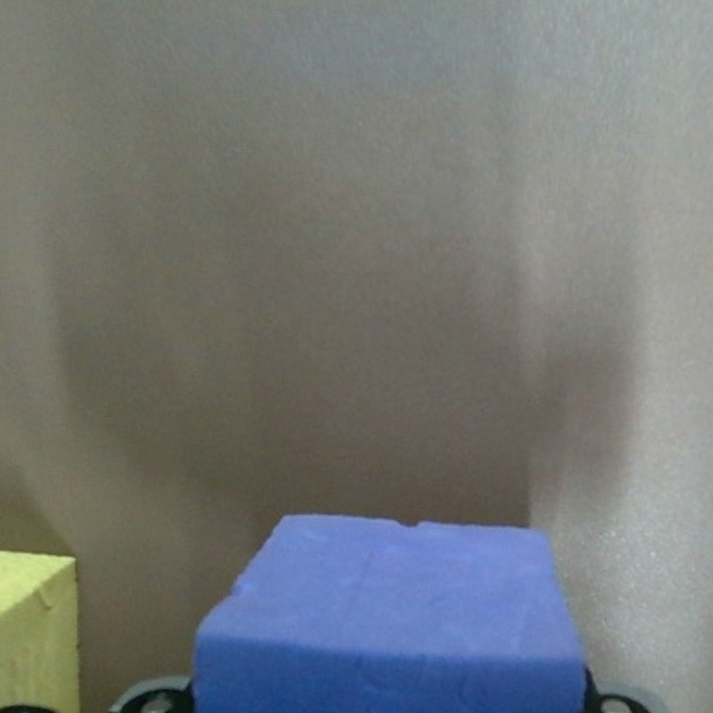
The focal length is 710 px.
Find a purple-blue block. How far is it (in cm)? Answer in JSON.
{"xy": [390, 669], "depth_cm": 10.8}
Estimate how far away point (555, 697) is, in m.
0.109
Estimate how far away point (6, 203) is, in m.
0.179
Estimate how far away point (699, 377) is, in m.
0.174
